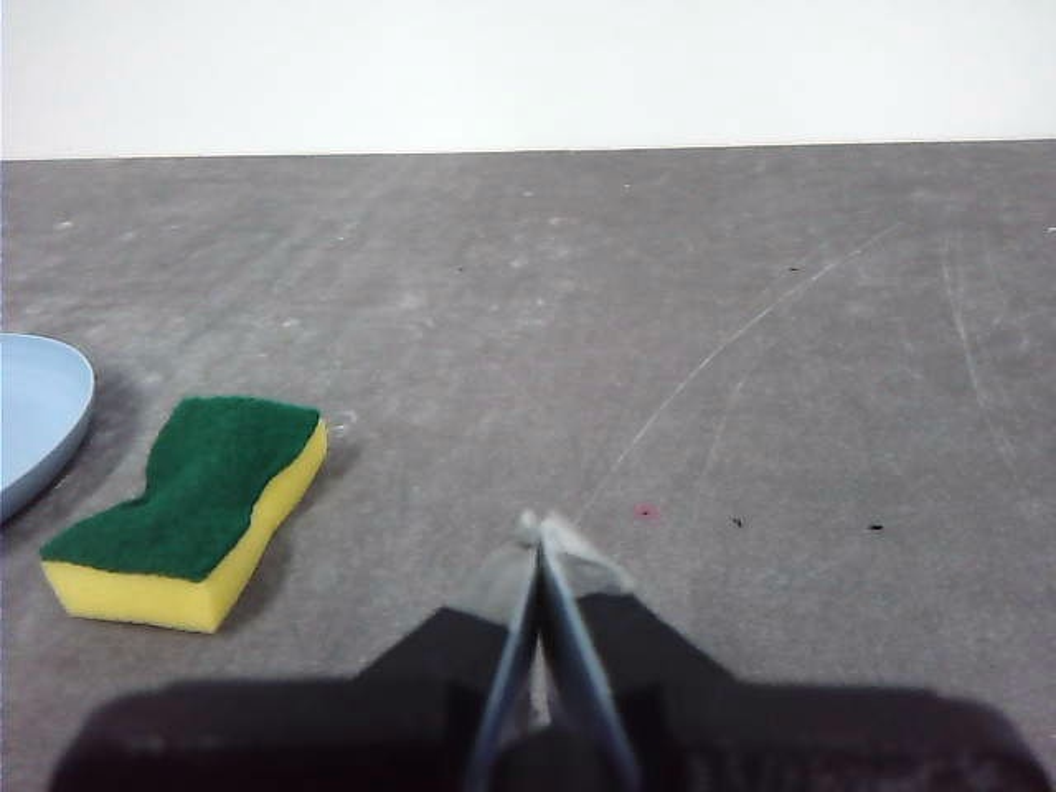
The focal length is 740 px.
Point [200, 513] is 0.03m above the table.
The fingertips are 0.12m off the table.
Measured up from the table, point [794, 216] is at 0.00m.
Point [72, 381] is 0.02m above the table.
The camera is 0.22m above the table.
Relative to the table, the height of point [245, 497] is 0.03m.
